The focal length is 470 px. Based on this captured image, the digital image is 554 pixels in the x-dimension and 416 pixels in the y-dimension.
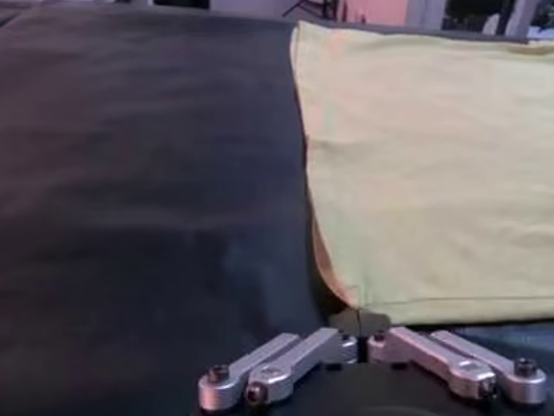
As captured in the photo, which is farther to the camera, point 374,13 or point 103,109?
point 374,13

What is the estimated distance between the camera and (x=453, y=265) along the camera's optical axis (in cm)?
26.1

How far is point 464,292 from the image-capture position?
0.244 meters

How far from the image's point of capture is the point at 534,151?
37.2cm

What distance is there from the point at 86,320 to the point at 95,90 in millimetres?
262

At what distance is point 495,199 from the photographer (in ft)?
1.025

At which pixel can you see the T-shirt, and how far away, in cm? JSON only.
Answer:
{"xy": [550, 162], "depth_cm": 35.7}

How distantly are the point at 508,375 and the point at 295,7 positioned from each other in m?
3.727

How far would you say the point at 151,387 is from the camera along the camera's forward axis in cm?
20.0

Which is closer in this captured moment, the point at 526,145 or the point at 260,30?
the point at 526,145

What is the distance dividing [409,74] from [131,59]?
29.1 centimetres

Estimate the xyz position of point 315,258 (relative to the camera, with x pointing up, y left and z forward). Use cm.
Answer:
(-2.9, -2.3, 26.6)

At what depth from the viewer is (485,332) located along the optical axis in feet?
0.736

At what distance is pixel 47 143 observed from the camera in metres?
0.355

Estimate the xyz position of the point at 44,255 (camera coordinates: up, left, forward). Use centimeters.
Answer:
(-2.5, 12.1, 26.2)

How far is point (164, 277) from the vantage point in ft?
0.827

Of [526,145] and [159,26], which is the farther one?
[159,26]

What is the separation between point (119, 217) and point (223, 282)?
8.4cm
